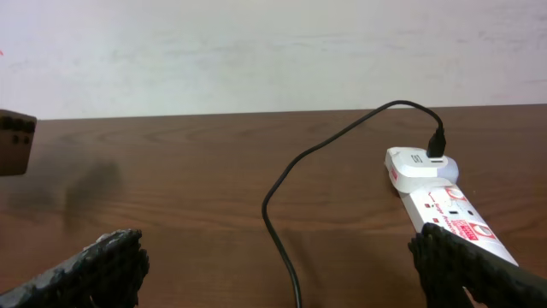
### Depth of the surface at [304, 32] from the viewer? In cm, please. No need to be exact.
53 cm

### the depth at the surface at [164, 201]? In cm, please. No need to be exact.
39 cm

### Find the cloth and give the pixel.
not visible

